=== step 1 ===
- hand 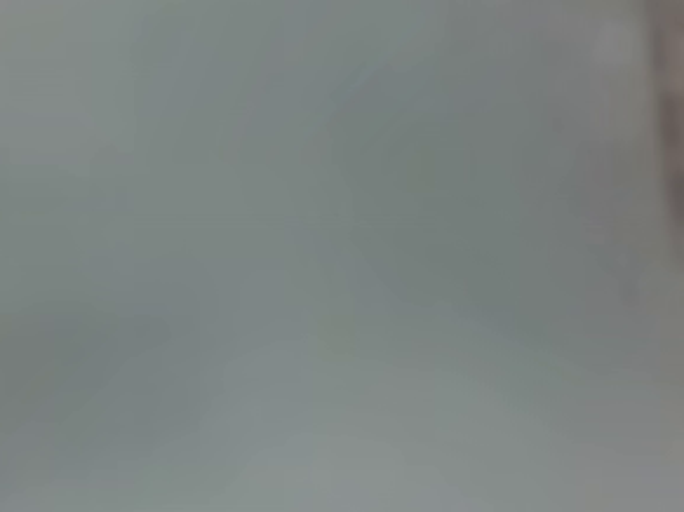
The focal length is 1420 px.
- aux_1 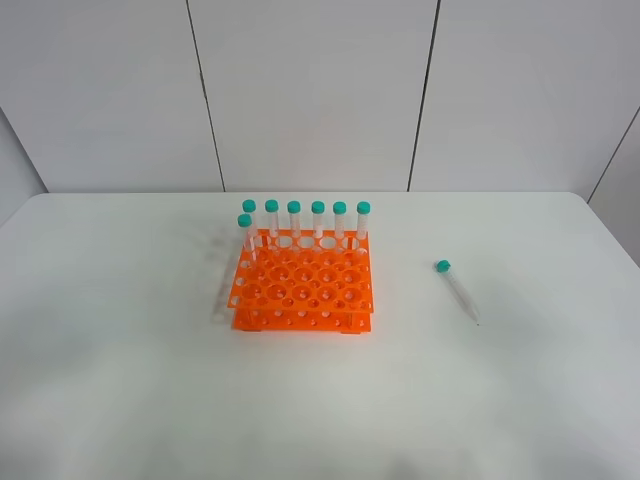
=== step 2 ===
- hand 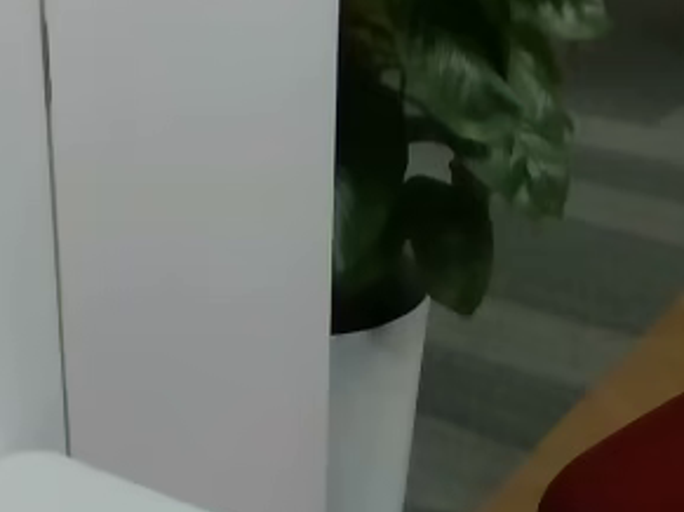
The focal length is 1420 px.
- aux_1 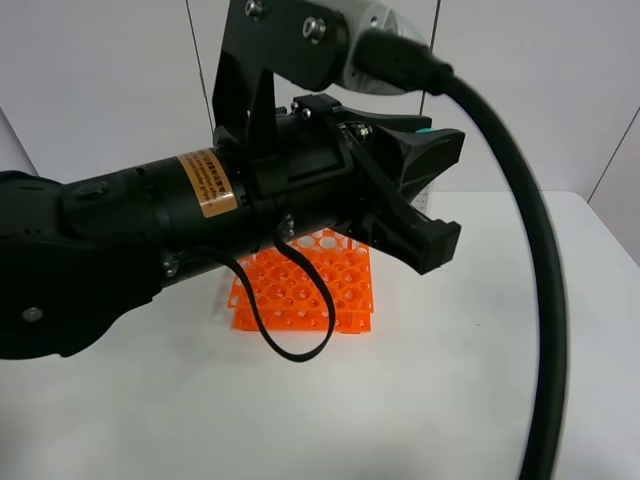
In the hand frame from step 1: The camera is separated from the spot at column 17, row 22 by 0.502 m.
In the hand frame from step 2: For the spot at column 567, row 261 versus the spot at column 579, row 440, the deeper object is the spot at column 567, row 261.
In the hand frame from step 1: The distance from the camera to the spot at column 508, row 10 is 0.534 m.
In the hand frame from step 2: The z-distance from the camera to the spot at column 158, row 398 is 0.960 m.
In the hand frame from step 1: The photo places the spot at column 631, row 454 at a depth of 0.422 m.
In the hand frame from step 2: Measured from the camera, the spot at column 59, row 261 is 0.820 m away.
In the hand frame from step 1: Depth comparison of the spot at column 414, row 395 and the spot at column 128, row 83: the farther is the spot at column 128, row 83.
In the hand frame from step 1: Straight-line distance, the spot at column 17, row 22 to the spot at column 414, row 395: 0.200 m.
